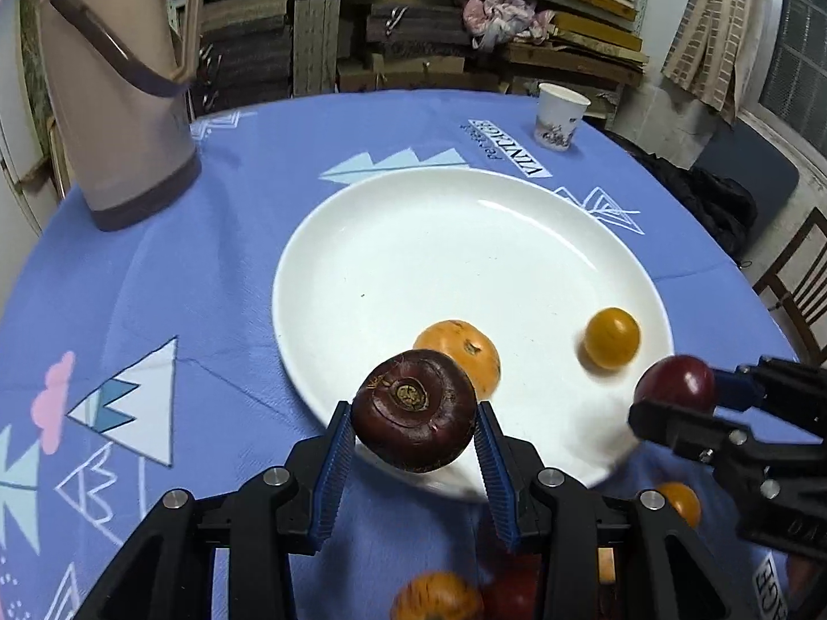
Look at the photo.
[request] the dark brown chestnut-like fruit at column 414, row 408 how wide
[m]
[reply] 0.041 meters
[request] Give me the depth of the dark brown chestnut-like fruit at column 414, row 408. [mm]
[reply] 110 millimeters
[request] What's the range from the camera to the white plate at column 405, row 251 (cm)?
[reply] 25.2 centimeters
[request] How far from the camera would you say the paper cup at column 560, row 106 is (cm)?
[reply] 36.5 centimeters
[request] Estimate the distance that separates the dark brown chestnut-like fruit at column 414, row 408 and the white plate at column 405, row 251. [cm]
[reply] 16.2 centimeters
